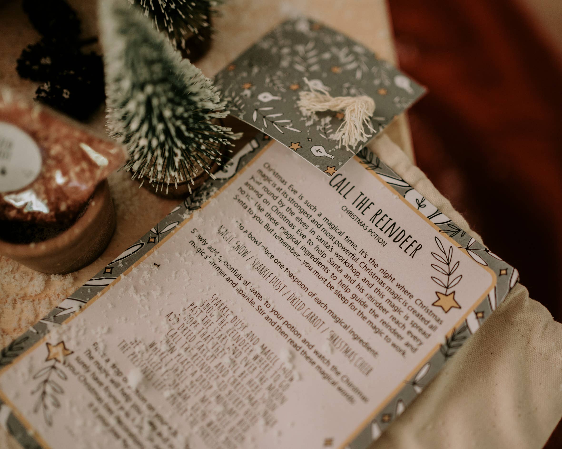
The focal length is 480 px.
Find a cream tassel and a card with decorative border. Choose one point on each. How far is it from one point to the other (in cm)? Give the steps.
Cream tassel: at (349, 109), depth ≈ 17.2 cm
Card with decorative border: at (304, 70), depth ≈ 19.1 cm
Offset across the image ≈ 2.5 cm
Depth offset = 19.1 - 17.2 = 1.9 cm
Straight-line distance = sqrt(offset across the image^2 + depth offset^2) = sqrt(2.5^2 + 1.9^2) = 3.1 cm
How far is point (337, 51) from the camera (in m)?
0.20
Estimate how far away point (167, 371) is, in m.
0.15
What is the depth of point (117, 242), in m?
0.17
